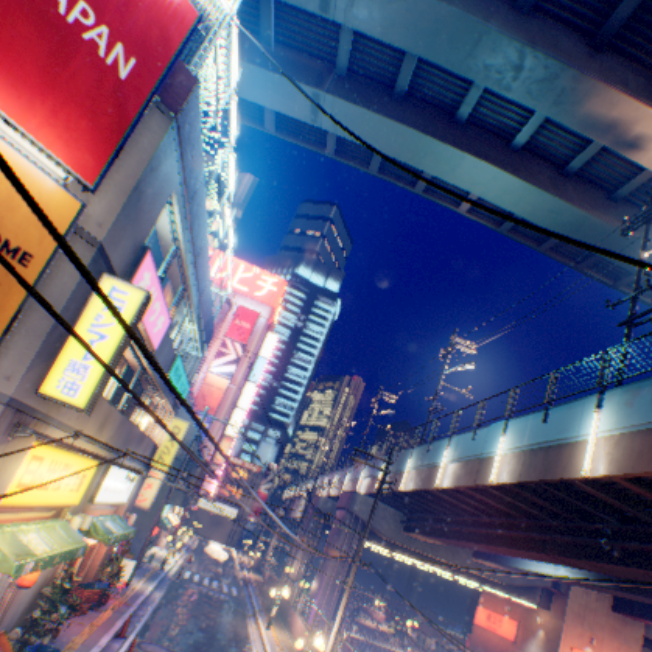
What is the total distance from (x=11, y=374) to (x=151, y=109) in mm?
5402

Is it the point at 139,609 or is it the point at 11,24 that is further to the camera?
the point at 139,609

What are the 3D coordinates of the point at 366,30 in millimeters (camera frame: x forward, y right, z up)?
(19897, 1566, 10970)

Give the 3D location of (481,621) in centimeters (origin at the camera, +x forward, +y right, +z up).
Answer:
(4168, 1393, -2651)

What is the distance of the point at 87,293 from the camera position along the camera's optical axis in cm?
926

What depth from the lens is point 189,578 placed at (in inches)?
1349

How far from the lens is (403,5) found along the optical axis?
1857cm

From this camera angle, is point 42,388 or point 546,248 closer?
point 42,388

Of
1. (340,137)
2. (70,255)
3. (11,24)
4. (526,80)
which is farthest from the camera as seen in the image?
(340,137)

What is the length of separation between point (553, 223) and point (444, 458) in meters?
12.7

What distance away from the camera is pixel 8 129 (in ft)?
25.4

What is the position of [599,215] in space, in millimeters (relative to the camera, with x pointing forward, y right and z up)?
(23633, 12886, 5051)

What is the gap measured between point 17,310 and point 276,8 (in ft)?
64.6

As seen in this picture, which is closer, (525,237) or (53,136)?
(53,136)

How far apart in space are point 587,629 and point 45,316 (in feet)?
133

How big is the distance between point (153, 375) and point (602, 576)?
2191 centimetres

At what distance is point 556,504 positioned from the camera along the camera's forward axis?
675 inches

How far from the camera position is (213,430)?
5548 centimetres

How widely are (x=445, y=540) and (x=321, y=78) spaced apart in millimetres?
25568

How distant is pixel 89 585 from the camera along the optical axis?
18.5 metres

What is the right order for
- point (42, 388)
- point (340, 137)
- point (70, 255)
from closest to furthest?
point (70, 255) → point (42, 388) → point (340, 137)

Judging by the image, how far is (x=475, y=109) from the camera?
75.3 ft

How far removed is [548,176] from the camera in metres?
23.7
